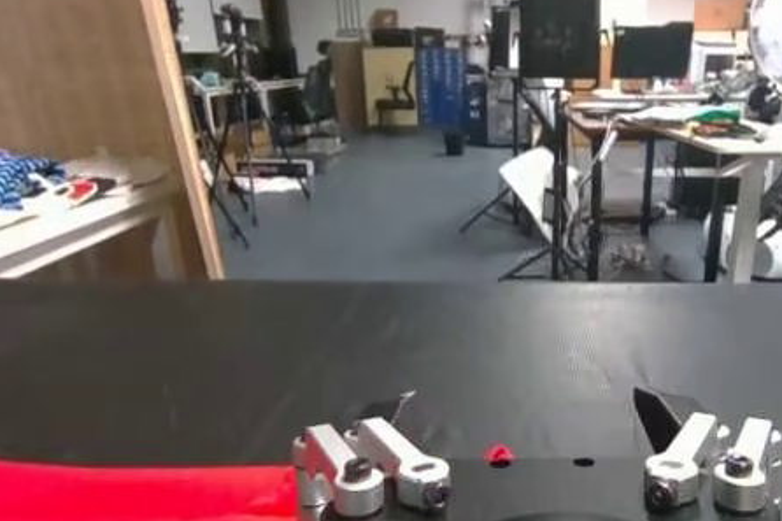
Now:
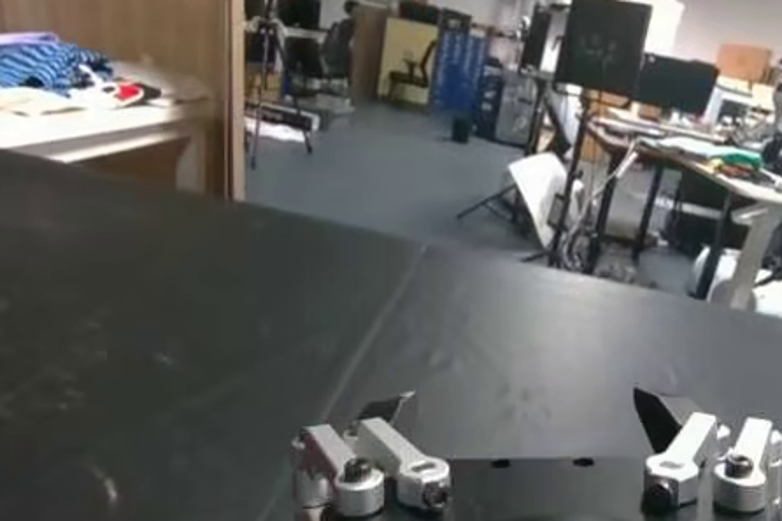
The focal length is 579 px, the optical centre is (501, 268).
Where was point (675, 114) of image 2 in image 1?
[658, 82]
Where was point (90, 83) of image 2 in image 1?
[42, 189]
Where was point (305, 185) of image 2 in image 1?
[309, 230]
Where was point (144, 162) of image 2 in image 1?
[118, 250]
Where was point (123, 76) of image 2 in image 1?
[76, 174]
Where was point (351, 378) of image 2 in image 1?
[256, 452]
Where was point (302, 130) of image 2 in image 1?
[296, 178]
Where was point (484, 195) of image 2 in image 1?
[484, 203]
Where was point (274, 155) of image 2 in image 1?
[273, 209]
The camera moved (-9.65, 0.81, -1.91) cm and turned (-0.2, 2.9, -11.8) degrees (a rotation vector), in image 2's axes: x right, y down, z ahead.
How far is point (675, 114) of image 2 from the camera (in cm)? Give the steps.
Same point in image 1: (658, 82)
Lens distortion: small
Without the rotation = (658, 82) rotated by (0.2, -2.9, 11.8) degrees = (662, 115)
Shift in x = 662 - 675 = -13 px
Pixels from centre = 662 - 501 = 161 px
Depth = (focal length × move right - pixels from centre × move ahead) / shift = (579 × (-9.65) - 161 × (-1.91)) / (-13) = (-5587.35 - (-307.51)) / (-13) = -5279.84 / (-13) = 406.1 cm
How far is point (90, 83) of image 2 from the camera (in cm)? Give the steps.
Same point in image 1: (42, 189)
Lens distortion: small
Without the rotation = (42, 189) rotated by (0.2, -2.9, 11.8) degrees = (20, 84)
Shift in x = 20 - 90 = -70 px
Pixels from centre = 20 - 501 = -481 px
Depth = (focal length × move right - pixels from centre × move ahead) / shift = (579 × (-9.65) - (-481) × (-1.91)) / (-70) = (-5587.35 - 918.71) / (-70) = -6506.06 / (-70) = 92.9 cm
